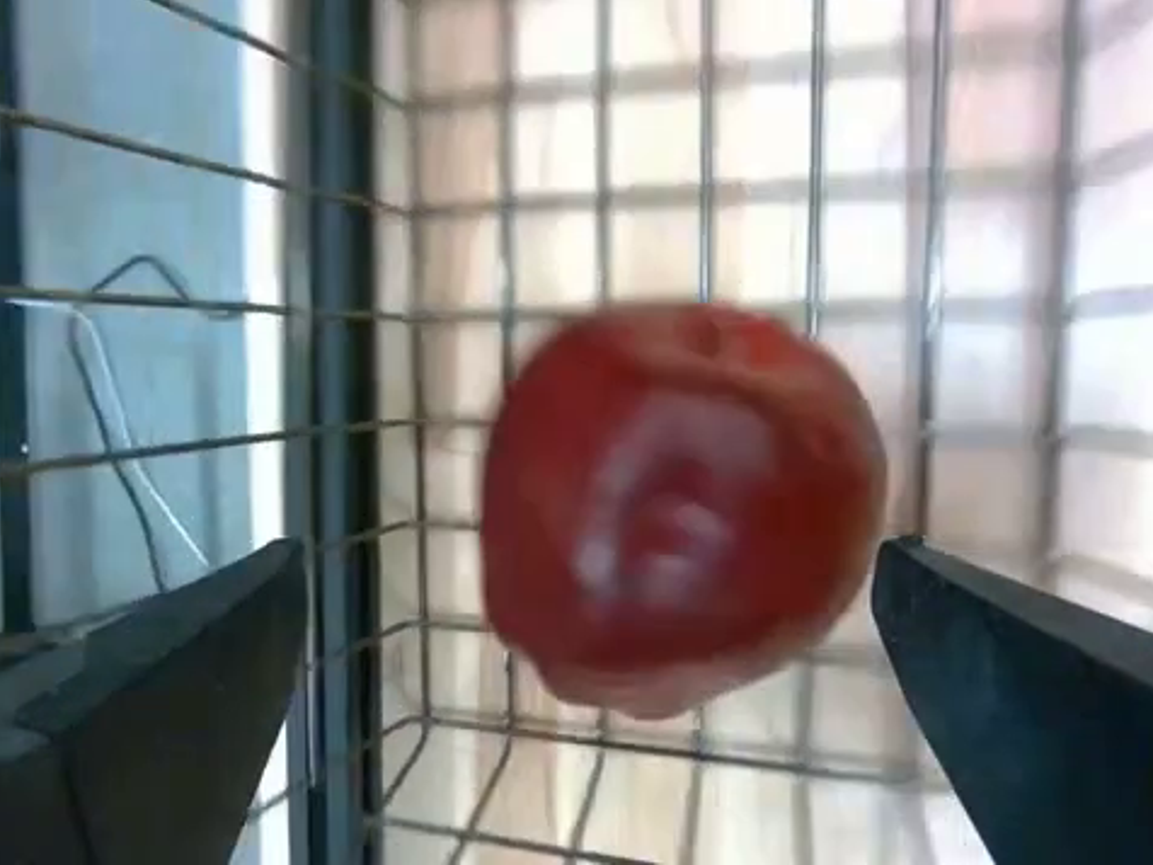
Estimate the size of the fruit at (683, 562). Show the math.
Physical size ≈ 7.8 cm
Opposite edges: (683, 304), (683, 711)
Size in pixels = 711 - 304 = 407 px
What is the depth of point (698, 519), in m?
0.130
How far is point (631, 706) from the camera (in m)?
0.152
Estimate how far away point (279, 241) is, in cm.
20.7
